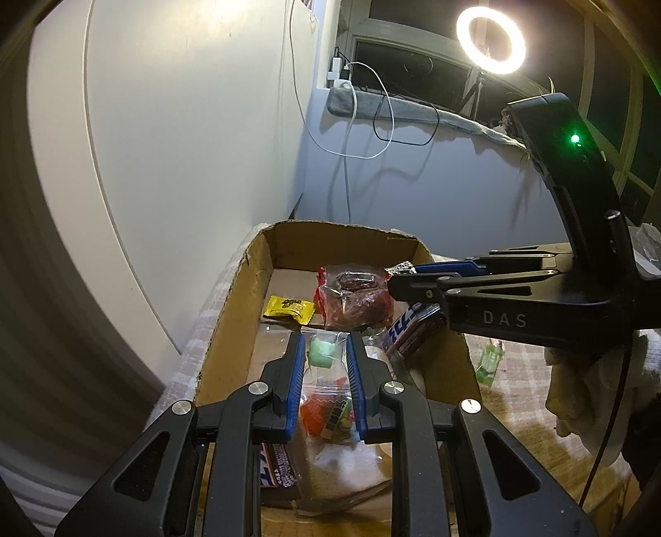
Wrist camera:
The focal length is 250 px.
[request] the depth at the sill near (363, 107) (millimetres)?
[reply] 547 millimetres
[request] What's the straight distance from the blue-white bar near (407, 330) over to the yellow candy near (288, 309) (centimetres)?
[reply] 10.6 centimetres
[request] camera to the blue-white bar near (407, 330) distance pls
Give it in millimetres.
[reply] 192 millimetres
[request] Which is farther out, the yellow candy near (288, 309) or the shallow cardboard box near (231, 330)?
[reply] the yellow candy
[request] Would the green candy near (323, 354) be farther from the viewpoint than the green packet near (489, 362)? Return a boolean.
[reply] false
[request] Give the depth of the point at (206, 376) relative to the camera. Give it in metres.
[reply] 0.130 metres
